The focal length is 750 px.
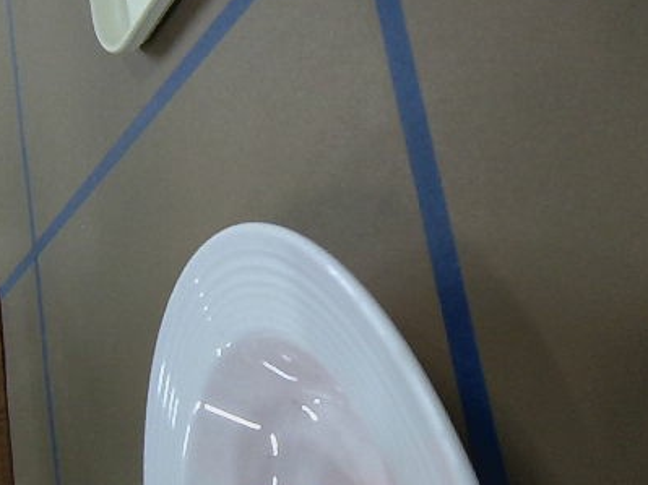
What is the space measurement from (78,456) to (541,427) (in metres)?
0.373

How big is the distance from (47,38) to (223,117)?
0.262 meters

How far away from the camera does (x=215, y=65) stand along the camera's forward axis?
309mm

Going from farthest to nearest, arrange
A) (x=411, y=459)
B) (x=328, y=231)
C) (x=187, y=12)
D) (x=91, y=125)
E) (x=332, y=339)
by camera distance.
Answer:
1. (x=91, y=125)
2. (x=187, y=12)
3. (x=328, y=231)
4. (x=332, y=339)
5. (x=411, y=459)

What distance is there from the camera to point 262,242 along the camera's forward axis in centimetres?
20.6

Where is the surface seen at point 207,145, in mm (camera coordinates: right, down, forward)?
(-48, -40, 316)

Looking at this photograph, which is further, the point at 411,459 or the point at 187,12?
the point at 187,12

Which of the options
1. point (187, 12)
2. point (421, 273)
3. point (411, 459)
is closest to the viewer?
point (411, 459)

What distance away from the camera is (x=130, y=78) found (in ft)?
1.266

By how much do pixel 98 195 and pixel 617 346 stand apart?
0.338m

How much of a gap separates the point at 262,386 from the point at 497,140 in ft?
0.344

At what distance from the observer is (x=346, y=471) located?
20.1cm

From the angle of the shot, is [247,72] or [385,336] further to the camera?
[247,72]

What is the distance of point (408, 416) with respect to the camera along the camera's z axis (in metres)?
0.149

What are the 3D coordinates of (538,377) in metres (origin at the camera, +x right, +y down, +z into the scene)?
(0.050, 0.032, 0.174)

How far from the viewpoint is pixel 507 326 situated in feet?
0.595

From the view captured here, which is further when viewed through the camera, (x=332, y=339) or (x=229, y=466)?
(x=229, y=466)

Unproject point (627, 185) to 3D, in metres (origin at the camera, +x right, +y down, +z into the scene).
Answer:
(0.063, -0.012, 0.154)

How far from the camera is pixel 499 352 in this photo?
0.603ft

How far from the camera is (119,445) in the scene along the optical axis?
1.347 ft

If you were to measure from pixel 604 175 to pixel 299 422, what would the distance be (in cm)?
11.4

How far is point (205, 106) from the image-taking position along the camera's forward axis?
0.317 meters

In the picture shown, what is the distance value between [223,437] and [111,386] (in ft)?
0.623
